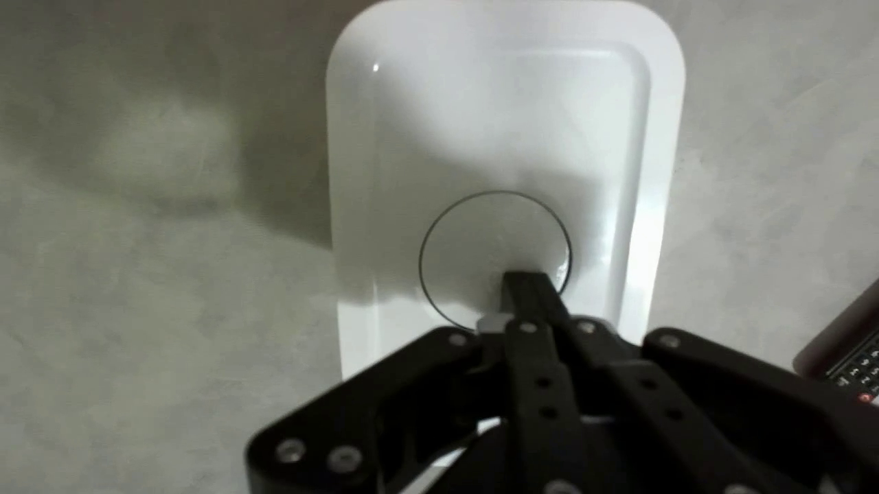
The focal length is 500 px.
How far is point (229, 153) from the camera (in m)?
0.307
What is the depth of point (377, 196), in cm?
17.1
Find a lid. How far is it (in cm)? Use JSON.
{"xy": [492, 144], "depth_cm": 16.7}
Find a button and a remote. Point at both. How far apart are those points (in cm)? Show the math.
Button: pixel (478, 248), depth ≈ 17.7 cm
Remote: pixel (852, 353), depth ≈ 34.6 cm
Difference in the image plane ≈ 27.9 cm
Depth difference = 34.6 - 17.7 = 16.9 cm
Total distance = √(difference in the image plane² + depth difference²) = √(27.9² + 16.9²) = 32.6 cm
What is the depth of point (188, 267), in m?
0.332
